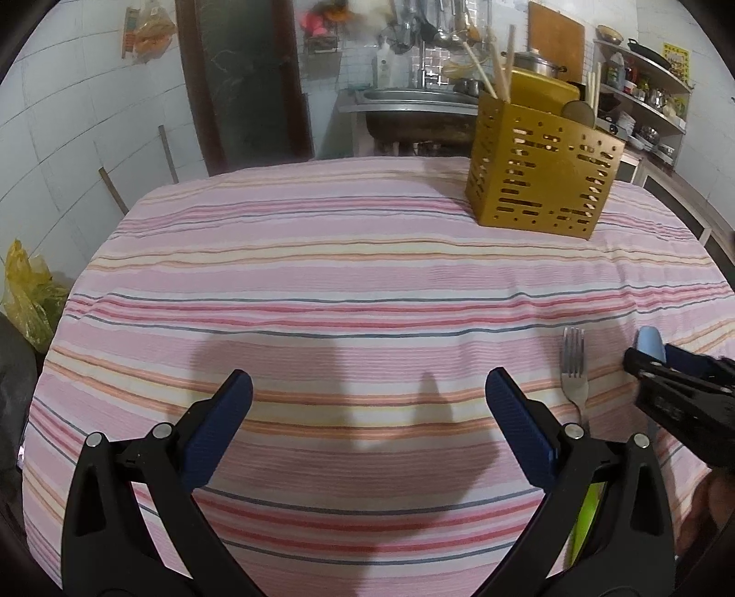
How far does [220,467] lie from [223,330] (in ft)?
0.314

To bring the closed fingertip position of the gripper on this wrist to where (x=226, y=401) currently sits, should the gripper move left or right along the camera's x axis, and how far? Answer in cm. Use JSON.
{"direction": "left", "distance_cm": 4.9}

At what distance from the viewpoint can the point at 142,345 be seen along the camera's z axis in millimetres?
167

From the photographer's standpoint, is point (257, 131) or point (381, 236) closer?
point (381, 236)

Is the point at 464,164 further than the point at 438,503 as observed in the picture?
Yes

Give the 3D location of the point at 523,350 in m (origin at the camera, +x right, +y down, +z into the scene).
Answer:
(0.104, 0.038, 0.165)

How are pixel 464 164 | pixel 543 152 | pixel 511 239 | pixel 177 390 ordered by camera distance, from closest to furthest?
1. pixel 177 390
2. pixel 543 152
3. pixel 511 239
4. pixel 464 164

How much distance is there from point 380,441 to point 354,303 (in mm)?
95

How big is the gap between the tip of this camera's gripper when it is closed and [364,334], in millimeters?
50

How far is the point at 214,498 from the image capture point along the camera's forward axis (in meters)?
0.104

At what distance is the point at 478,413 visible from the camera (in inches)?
5.53

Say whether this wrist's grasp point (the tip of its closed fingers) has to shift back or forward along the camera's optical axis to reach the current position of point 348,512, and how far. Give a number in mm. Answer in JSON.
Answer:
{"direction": "back", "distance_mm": 24}

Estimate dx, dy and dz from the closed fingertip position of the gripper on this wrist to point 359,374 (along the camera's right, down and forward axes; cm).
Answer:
(-0.4, 1.3, 3.0)

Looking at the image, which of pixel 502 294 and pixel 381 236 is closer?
pixel 502 294

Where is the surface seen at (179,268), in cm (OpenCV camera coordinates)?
(-17.7, -2.3, 22.6)

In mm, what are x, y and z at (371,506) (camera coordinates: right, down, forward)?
(2, 103, 108)

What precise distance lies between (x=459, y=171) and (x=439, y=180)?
0.149 ft

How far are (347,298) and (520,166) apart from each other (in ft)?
0.639

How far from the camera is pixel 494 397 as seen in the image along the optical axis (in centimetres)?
10.2

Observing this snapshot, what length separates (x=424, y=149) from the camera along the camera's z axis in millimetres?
993

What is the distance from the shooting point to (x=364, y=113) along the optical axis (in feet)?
2.858

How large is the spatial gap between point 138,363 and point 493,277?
28.5cm

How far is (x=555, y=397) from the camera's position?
0.458 feet

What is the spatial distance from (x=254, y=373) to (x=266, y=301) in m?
0.058

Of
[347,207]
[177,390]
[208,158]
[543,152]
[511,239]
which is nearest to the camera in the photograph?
[177,390]

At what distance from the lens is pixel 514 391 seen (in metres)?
0.089

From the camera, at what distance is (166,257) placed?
0.780 feet
